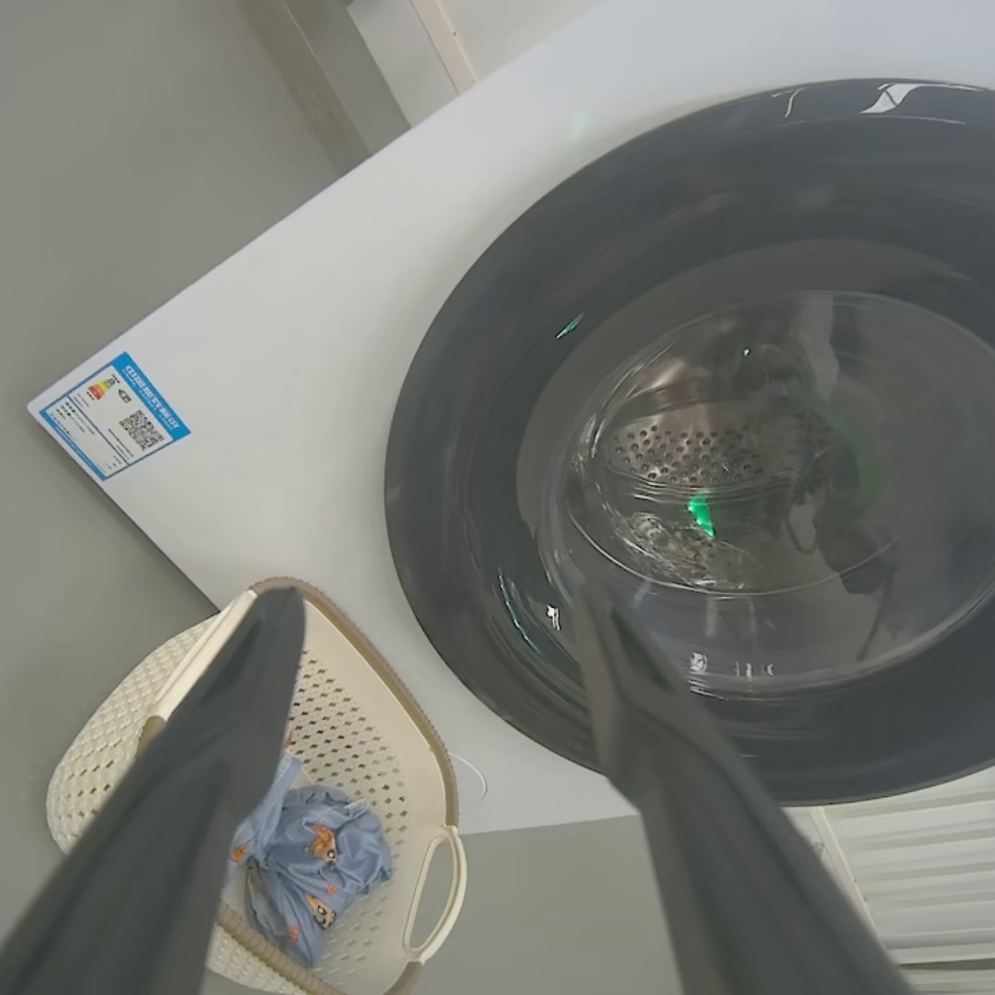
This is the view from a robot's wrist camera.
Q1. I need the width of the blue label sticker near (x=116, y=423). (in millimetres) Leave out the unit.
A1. 64

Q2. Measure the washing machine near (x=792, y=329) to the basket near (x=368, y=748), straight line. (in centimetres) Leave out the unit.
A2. 46.1

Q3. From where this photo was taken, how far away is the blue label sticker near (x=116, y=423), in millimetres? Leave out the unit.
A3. 460

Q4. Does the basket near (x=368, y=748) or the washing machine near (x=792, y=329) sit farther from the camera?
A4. basket

